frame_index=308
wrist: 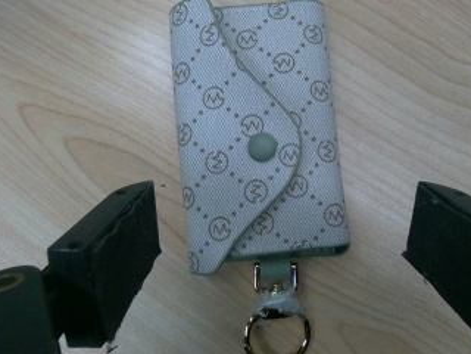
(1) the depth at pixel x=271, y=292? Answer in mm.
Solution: Close to 129 mm.
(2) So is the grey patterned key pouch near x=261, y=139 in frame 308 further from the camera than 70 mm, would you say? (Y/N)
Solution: Y.
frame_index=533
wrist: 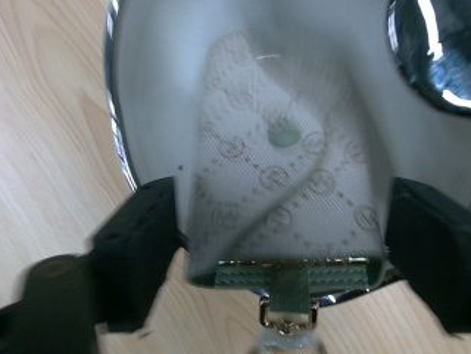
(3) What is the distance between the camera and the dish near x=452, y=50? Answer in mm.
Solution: Looks like 69 mm.
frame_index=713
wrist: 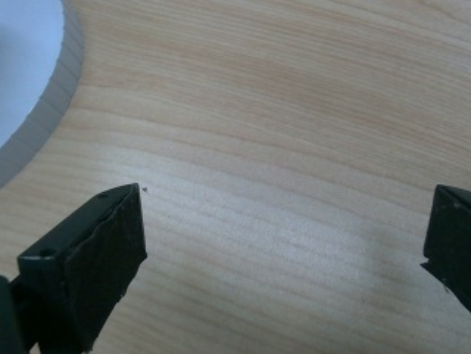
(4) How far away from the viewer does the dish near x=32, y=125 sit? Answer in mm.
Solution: Looks like 146 mm.
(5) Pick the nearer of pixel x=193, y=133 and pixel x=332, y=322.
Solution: Pixel x=332, y=322.
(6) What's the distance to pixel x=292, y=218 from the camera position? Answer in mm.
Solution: Roughly 125 mm from the viewpoint.
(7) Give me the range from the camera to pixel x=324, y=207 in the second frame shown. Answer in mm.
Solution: It's about 85 mm away.
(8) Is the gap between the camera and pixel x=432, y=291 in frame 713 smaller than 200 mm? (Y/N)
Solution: Y.
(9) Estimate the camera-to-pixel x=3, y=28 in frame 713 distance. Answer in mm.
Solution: It's about 165 mm away.
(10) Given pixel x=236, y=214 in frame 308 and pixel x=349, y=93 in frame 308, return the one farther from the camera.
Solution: Pixel x=349, y=93 in frame 308 is more distant.
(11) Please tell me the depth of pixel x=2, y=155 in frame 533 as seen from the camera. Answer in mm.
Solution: I'd estimate 186 mm.
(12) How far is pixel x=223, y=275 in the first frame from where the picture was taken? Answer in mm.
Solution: Maybe 140 mm.
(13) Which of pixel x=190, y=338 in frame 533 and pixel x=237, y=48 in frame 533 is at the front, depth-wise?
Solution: That's pixel x=237, y=48 in frame 533.
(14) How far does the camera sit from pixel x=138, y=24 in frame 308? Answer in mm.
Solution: Somewhere near 153 mm.
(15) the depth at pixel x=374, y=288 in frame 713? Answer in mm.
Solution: Somewhere near 112 mm.
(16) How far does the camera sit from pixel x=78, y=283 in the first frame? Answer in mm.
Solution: About 65 mm from the camera.
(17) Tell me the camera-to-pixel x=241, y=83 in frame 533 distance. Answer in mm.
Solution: 106 mm from the camera.
